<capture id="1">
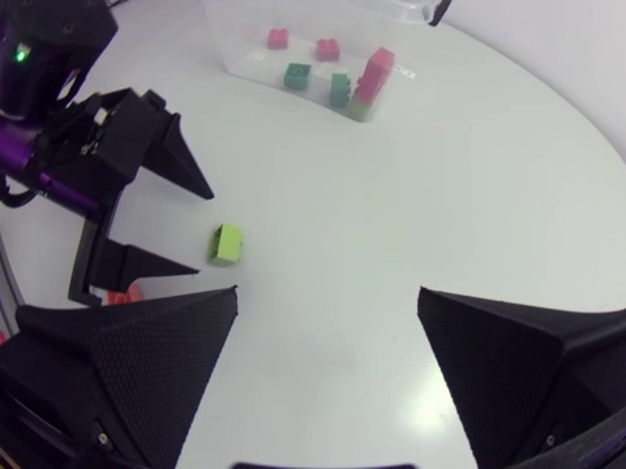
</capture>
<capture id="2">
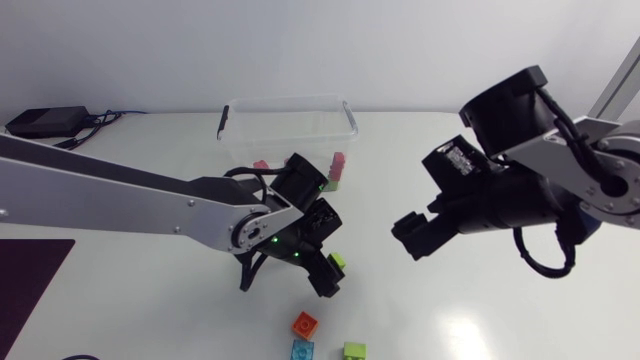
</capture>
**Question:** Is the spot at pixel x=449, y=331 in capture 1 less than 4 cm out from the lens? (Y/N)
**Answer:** N.

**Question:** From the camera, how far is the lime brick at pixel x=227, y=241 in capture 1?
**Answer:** ~25.3 cm.

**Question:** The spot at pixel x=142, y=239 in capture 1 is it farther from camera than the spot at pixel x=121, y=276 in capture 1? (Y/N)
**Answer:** Y.

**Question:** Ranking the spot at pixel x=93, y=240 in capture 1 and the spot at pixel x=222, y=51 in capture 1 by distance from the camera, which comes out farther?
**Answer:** The spot at pixel x=222, y=51 in capture 1.

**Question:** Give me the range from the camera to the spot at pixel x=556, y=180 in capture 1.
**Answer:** ~32.9 cm.

